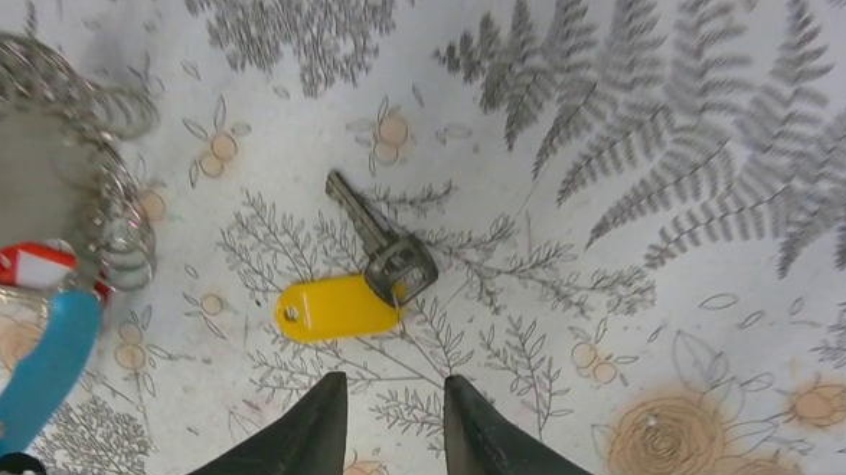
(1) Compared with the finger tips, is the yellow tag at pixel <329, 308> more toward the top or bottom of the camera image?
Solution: top
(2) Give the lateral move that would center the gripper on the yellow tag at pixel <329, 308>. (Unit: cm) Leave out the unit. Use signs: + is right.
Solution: -2.4
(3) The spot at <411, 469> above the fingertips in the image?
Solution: no
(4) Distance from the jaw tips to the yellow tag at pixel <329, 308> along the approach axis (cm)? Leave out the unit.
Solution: 5.3
